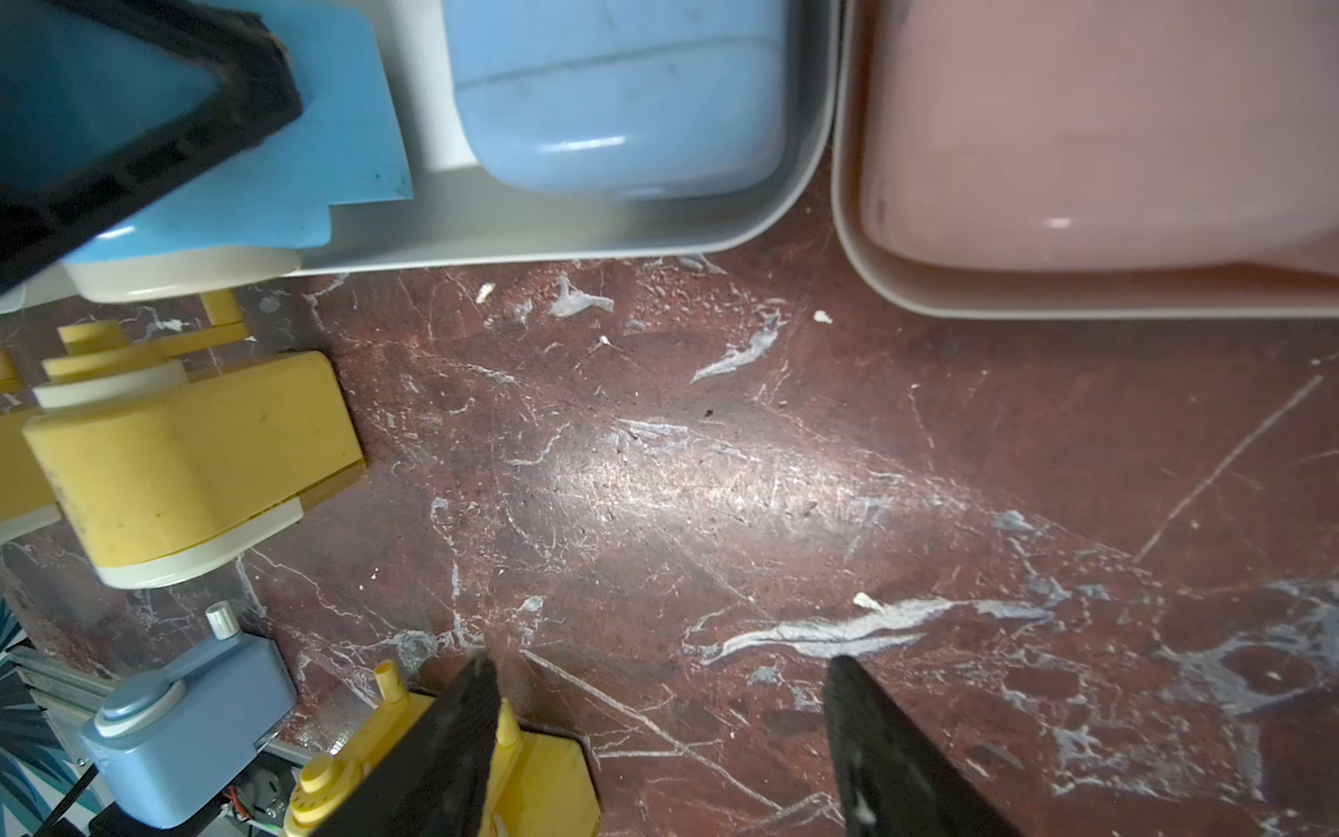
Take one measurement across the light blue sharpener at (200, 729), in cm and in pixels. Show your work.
Actual size ≈ 8.0 cm
Opposite edges: (150, 671), (238, 773)
Apparent size = √((238 - 150)² + (773 - 671)²) = 135 px
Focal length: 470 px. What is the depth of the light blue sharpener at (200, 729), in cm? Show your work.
Distance from the camera = focal length · actual size / apparent size = 470 · 8.0 / 135 = 27.9 cm
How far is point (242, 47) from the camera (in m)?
0.114
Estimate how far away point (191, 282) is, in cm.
11.6
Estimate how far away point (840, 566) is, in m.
0.173
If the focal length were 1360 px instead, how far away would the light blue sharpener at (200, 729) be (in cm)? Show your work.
Distance from the camera = focal length · actual size / apparent size = 1360 · 8.0 / 135 = 80.6 cm
